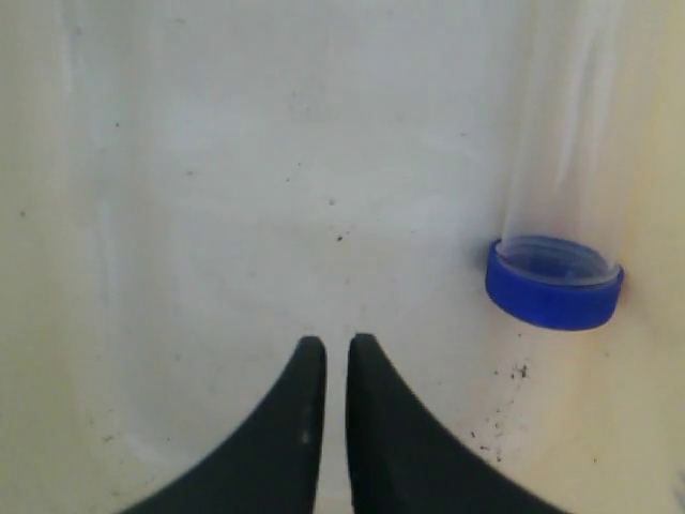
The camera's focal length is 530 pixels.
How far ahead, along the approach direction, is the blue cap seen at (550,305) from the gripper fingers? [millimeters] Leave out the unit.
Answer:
18
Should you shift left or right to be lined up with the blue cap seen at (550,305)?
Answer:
right
